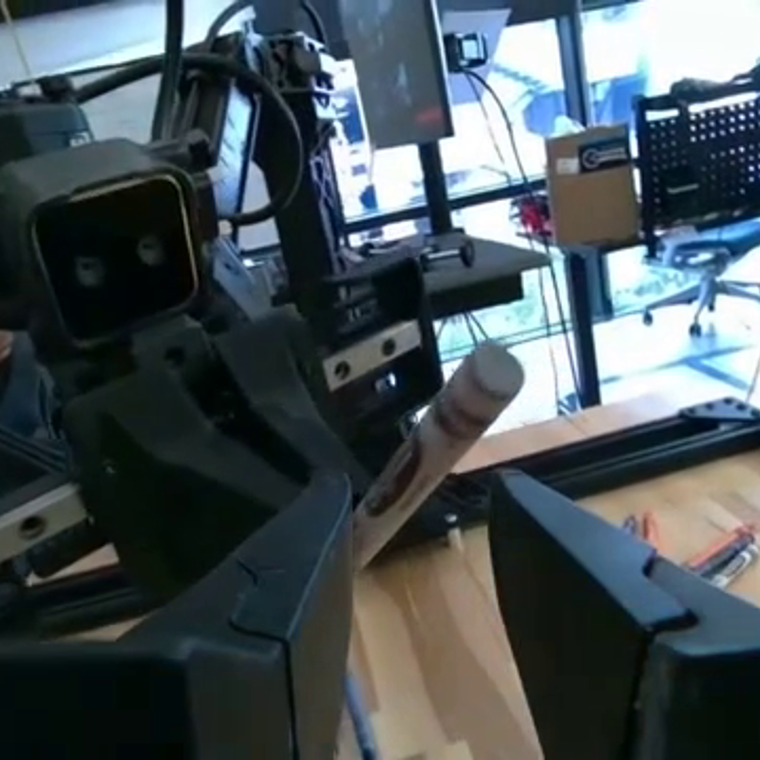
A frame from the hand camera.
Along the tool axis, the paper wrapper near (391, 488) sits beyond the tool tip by 1.5 centimeters.
